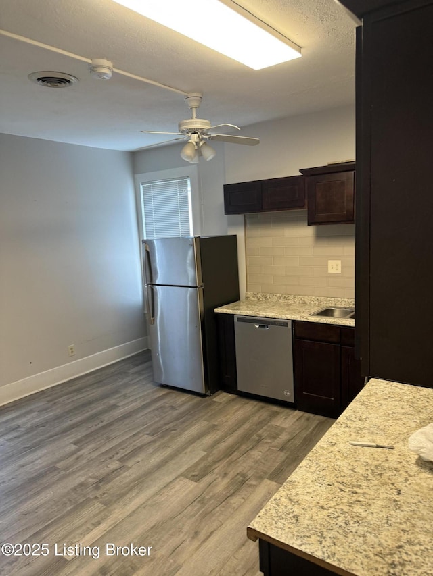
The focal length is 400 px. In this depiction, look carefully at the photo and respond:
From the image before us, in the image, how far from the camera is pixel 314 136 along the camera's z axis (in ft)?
11.8

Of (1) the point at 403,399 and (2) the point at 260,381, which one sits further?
(2) the point at 260,381

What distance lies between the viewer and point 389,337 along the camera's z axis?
90cm

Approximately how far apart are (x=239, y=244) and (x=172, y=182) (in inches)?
51.5

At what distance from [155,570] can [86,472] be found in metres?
1.03

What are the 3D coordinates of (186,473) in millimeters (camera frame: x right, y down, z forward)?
(-203, 1257, 2680)

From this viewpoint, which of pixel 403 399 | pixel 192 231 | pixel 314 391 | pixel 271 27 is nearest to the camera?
pixel 403 399

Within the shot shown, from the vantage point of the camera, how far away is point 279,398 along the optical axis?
11.6 feet

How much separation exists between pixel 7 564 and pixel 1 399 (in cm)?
215

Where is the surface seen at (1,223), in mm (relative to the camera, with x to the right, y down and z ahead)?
(-2068, -625, 3818)

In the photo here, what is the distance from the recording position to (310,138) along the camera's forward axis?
3.63 m

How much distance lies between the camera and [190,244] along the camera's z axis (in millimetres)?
3631

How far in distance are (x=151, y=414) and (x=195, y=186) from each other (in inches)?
102

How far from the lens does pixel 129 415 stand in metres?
3.57

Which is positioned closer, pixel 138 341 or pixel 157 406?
pixel 157 406

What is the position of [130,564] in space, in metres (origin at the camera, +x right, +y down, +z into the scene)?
(-0.43, 1.38, 1.98)

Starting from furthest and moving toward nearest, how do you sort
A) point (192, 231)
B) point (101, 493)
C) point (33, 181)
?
1. point (192, 231)
2. point (33, 181)
3. point (101, 493)

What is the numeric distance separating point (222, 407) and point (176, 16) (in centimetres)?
298

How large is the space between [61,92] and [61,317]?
2477mm

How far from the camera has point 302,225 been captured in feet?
12.5

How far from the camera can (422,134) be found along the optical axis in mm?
791

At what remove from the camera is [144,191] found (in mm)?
5199

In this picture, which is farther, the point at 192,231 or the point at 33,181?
the point at 192,231
